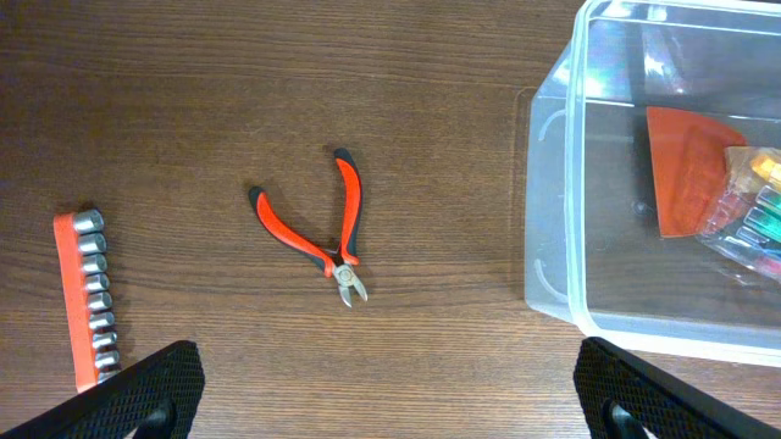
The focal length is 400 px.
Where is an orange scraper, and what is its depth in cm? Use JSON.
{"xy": [692, 139], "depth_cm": 30.1}
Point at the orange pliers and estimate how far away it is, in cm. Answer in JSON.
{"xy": [337, 267], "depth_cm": 27.1}
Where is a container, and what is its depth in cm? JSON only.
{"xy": [652, 293], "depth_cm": 28.3}
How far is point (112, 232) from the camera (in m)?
0.28
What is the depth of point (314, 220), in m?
0.28
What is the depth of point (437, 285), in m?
0.28
